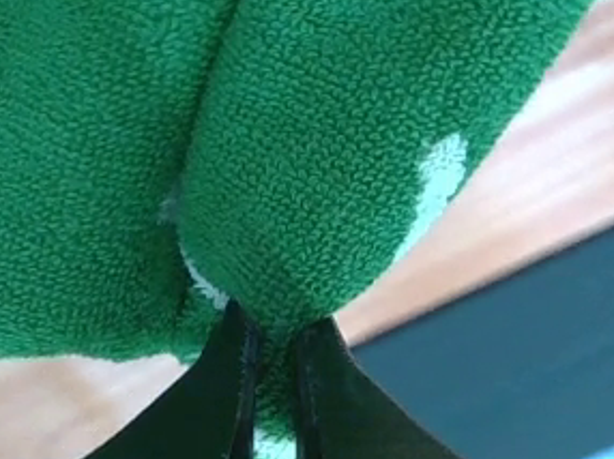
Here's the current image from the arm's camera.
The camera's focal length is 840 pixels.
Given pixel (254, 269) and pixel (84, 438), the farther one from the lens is pixel (84, 438).
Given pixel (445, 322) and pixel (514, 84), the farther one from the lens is pixel (445, 322).
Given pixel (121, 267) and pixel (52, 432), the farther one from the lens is pixel (52, 432).
